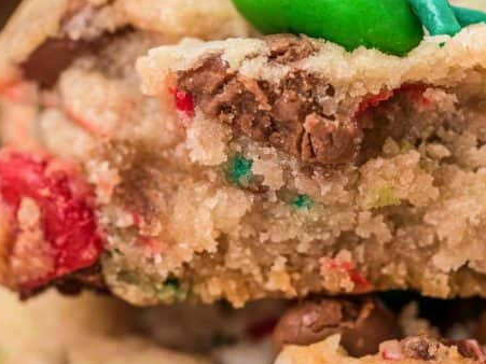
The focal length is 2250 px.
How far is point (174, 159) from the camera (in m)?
0.151
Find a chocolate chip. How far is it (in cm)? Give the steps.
Location: (276, 106)
Opposite edges: (186, 70), (358, 144)
Apparent size = √((358 − 186)² + (144 − 70)²) = 187 px
Real size ≈ 1.2 cm
Distance from the camera = focal length × real size ÷ apparent size = 2250 × 1.2 ÷ 187 = 14.4 cm
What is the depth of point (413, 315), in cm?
15.8
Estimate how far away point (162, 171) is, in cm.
15.2
